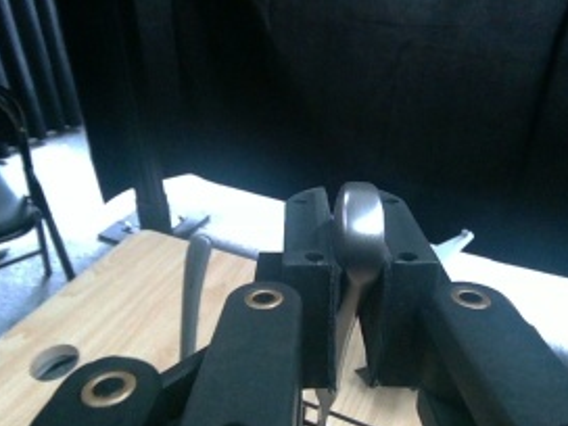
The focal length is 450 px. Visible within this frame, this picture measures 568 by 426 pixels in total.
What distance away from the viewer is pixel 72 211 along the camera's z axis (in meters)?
1.90

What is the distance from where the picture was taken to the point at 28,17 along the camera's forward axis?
2.20 m

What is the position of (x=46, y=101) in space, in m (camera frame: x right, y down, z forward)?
(-1.251, -0.591, 2.427)

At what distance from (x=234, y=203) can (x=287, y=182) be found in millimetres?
339

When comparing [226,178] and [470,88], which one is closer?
[470,88]

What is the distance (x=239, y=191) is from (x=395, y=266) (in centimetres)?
166.1

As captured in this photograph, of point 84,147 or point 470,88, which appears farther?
point 84,147

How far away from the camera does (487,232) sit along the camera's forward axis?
1.31m

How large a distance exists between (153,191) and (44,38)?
49.60 inches

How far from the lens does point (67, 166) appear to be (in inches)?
88.41

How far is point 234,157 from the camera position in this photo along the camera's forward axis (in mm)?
1659

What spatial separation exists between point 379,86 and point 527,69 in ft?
1.24

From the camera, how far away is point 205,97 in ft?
5.23

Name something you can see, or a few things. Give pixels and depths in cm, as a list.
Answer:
- metal spoon (358, 237): 8.4 cm

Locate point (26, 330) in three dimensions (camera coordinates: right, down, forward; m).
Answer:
(-0.305, 0.140, 0.543)

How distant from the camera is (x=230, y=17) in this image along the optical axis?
1400 mm

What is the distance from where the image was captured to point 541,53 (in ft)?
3.38

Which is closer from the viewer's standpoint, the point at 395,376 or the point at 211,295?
the point at 395,376
